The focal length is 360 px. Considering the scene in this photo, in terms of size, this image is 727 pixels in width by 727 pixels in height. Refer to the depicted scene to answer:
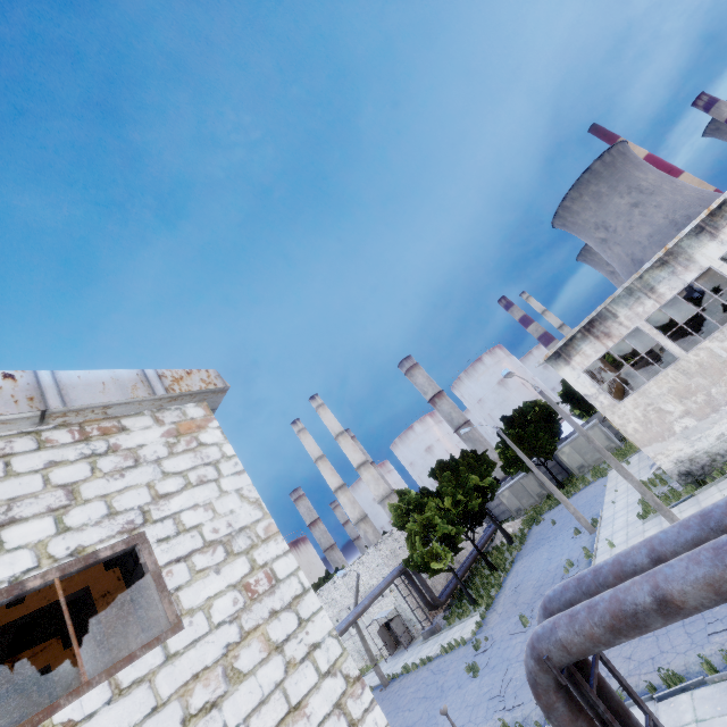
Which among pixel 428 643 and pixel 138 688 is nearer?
pixel 138 688

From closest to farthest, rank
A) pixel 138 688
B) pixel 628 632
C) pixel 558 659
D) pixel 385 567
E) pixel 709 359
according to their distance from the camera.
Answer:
pixel 138 688
pixel 628 632
pixel 558 659
pixel 709 359
pixel 385 567

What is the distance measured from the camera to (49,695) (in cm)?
1130

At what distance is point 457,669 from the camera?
20.8 meters

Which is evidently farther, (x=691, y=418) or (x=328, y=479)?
(x=328, y=479)

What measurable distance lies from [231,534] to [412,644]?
3448 centimetres

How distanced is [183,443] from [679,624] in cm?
1672

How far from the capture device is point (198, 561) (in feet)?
12.9

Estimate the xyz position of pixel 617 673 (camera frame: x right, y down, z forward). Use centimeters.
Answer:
(432, 526, 618)

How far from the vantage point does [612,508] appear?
25.1 metres

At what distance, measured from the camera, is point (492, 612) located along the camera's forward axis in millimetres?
24344

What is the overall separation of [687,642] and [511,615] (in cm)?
1251

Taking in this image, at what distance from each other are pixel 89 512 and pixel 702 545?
7.31m

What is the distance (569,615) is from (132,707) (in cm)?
577

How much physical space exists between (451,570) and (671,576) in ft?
86.1

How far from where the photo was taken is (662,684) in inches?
407

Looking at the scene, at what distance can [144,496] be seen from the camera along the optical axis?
4098 millimetres

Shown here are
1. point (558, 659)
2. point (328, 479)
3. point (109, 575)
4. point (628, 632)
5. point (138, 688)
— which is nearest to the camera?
point (138, 688)

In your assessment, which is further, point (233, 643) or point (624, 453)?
point (624, 453)

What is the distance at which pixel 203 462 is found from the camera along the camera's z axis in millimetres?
4812

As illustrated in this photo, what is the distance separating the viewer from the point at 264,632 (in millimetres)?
3816

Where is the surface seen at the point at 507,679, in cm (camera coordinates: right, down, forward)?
(647, 1425, 1638)

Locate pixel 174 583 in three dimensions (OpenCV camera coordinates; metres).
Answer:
(-1.91, 2.22, 3.68)
